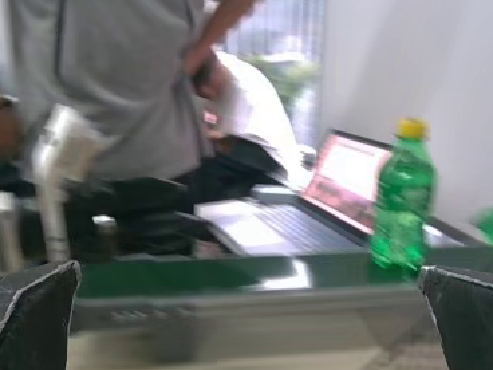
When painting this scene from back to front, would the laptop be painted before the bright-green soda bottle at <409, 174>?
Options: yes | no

yes

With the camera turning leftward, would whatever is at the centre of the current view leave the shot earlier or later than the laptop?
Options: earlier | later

later

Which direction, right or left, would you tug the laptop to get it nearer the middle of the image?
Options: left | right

left

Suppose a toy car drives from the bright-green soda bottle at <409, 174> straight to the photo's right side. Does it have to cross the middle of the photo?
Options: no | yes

no

